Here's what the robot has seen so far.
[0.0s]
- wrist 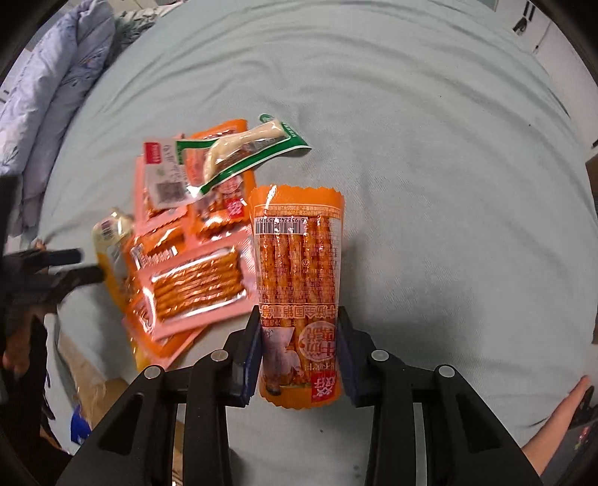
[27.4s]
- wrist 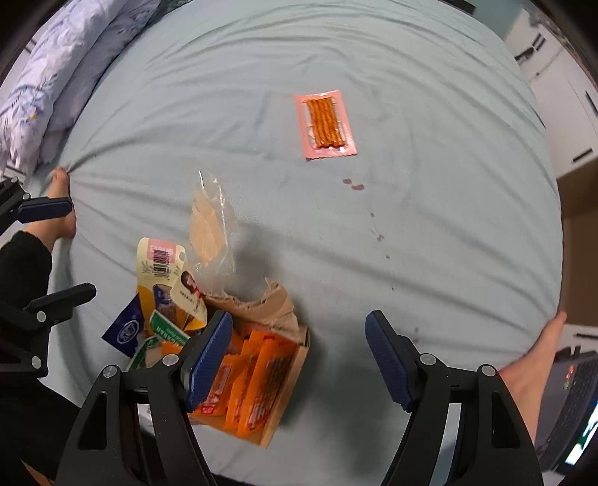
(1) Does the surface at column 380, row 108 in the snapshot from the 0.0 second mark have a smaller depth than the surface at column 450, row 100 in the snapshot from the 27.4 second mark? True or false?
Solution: true
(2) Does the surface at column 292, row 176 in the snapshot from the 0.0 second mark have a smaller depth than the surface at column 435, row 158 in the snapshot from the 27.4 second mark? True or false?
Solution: true
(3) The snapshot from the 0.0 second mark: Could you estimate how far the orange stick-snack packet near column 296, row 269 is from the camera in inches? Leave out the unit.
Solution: 3.9
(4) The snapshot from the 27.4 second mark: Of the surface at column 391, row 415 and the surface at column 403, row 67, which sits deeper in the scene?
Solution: surface at column 403, row 67
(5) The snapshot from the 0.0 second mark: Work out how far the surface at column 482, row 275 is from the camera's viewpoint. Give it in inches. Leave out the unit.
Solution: 4.8
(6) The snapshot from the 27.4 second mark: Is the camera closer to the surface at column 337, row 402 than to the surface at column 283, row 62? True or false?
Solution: true
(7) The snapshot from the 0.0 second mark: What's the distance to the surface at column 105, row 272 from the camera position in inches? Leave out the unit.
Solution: 6.4
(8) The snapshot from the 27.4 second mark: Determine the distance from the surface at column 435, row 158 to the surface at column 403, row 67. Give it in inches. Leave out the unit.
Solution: 5.5
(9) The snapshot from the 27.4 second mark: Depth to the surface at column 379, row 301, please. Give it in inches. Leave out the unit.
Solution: 7.0
